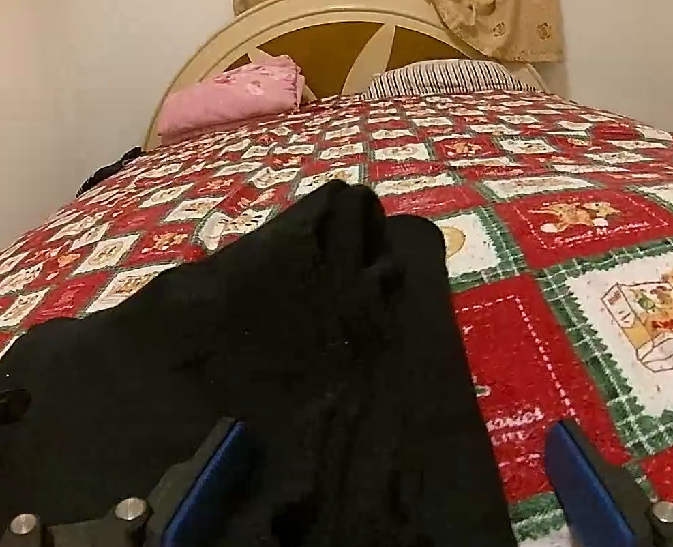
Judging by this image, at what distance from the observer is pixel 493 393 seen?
126 mm

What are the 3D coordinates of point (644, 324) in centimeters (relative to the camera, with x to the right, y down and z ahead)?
(10.9, 1.7, 12.0)

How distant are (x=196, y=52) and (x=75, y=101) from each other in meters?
0.800

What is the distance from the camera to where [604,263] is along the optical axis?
15.5cm

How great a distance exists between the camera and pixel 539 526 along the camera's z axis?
84 mm

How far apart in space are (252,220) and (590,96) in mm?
1900

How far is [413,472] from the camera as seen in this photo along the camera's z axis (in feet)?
0.316

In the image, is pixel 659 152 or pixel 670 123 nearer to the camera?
pixel 659 152

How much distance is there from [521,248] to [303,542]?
0.521 ft

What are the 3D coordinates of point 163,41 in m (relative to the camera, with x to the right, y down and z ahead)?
(-0.896, -1.154, 1.735)

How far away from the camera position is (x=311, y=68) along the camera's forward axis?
1.725 metres

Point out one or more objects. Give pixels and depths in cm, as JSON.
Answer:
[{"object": "headboard", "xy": [322, 20], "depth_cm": 162.1}, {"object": "pink blanket", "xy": [234, 99], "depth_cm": 144.8}]

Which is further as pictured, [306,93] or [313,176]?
[306,93]

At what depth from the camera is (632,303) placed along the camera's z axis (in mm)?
130

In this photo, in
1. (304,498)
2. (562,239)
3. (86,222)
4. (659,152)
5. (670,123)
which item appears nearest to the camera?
(304,498)

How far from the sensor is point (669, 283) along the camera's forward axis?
0.426 feet

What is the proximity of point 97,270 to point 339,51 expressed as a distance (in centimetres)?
161.3

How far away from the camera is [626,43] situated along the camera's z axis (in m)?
1.437
